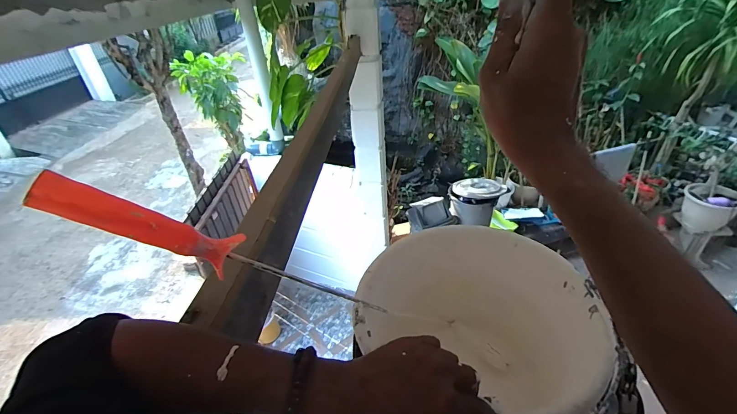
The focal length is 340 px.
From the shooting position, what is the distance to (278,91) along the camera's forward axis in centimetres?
202.0

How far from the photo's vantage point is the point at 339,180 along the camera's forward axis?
259.1 centimetres

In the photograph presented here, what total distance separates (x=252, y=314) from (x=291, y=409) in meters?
0.222

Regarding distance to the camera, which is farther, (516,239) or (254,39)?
(254,39)

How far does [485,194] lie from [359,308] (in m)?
2.269

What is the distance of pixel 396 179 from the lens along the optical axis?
8.820 feet

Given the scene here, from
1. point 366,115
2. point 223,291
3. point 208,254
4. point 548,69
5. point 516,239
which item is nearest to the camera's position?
point 548,69

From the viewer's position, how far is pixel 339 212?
2.658m

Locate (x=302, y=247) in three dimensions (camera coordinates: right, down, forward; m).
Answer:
(-0.520, 0.318, 2.696)

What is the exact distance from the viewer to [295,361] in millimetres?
291

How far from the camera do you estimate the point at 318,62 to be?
261.9 centimetres

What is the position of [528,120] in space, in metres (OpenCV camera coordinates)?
(0.115, -0.062, 0.245)

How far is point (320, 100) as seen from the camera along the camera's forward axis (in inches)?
40.19

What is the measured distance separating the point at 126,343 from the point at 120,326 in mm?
17

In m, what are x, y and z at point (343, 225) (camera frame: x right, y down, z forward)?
(-0.198, 0.145, 2.680)

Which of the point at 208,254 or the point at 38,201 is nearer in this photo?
the point at 38,201

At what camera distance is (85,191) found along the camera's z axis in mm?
260

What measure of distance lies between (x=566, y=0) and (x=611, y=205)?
0.450ft

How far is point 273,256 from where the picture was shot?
0.567 meters

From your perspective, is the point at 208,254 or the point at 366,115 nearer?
the point at 208,254

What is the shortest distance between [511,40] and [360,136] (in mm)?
2143

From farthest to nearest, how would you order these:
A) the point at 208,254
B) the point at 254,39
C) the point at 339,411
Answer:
the point at 254,39, the point at 208,254, the point at 339,411

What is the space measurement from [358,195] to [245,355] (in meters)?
2.285
